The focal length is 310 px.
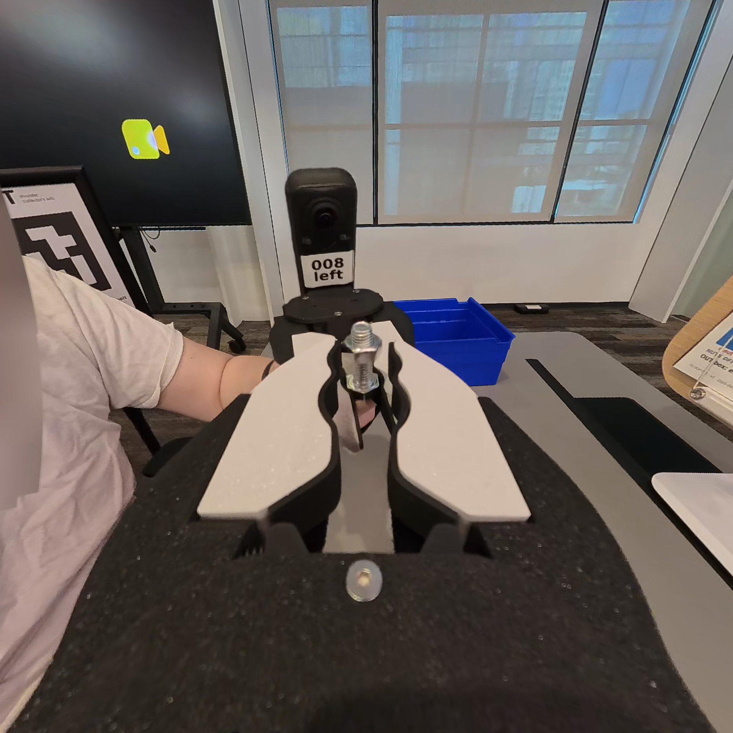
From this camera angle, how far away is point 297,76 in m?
2.237

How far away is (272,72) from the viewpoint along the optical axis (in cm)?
216.9

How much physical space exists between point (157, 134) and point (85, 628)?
70.47 inches

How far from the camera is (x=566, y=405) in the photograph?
51.3cm

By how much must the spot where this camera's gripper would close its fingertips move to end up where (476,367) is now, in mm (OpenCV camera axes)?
(194, 11, 395)

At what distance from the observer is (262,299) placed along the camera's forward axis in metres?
2.753

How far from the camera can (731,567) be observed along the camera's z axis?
0.290 m

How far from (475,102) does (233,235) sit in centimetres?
211.3

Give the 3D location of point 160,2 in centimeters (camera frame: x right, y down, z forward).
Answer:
(-73.7, -130.0, 109.9)

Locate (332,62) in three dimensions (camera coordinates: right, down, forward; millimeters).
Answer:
(-244, -2175, 2200)

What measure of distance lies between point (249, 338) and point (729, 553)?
2.599 meters

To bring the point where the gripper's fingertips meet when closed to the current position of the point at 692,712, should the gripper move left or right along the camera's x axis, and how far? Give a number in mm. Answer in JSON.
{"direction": "right", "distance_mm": 43}

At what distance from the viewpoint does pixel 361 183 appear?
2.574 m

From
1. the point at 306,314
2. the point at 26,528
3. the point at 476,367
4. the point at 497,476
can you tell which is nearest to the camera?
the point at 497,476

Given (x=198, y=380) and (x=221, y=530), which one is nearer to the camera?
(x=221, y=530)

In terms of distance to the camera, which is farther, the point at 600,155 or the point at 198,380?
the point at 600,155

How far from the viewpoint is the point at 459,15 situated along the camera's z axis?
6.839 feet

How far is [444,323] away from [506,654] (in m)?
0.697

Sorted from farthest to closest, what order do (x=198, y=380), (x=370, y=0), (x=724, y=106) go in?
(x=724, y=106), (x=370, y=0), (x=198, y=380)

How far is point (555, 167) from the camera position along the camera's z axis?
251.8 cm

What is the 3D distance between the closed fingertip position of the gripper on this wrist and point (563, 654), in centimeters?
11.6

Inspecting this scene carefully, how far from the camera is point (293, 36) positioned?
2.132m

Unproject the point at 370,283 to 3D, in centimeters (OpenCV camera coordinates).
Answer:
(4.1, -77.7, 289.2)

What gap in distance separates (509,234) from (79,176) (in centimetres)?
290.2

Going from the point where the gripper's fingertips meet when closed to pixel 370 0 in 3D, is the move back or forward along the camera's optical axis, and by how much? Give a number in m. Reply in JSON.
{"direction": "forward", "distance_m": 1.907}

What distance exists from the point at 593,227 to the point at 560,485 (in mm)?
3482

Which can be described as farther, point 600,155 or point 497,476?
point 600,155
